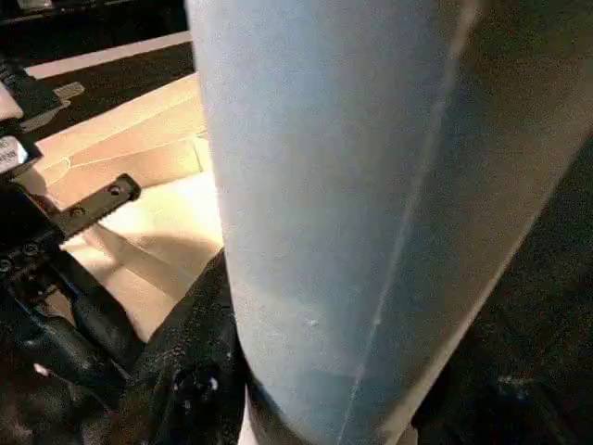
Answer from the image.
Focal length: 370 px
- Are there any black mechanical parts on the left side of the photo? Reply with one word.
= Yes
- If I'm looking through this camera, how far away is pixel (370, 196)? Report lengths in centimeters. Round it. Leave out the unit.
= 5
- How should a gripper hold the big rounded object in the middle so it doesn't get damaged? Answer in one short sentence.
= Close on its sides gently and evenly, so the smooth surface isn't dented or allowed to slip.
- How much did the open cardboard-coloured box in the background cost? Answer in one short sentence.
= I can't tell what it cost from a photo.
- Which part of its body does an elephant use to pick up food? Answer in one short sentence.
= An elephant picks up food with its trunk.
